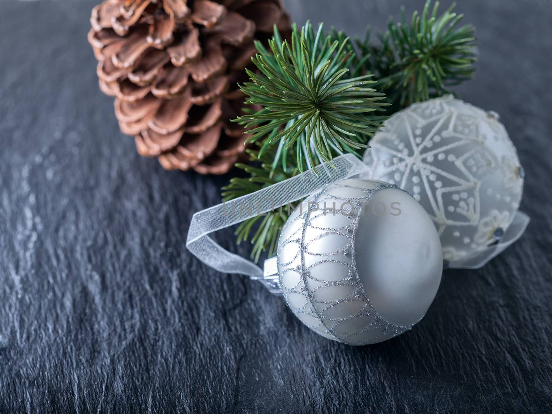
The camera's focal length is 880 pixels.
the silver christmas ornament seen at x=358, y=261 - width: 2.4 in.
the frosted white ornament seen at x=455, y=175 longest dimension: 2.6 in.
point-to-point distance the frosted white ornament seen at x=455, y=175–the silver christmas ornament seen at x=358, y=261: 2.3 in.
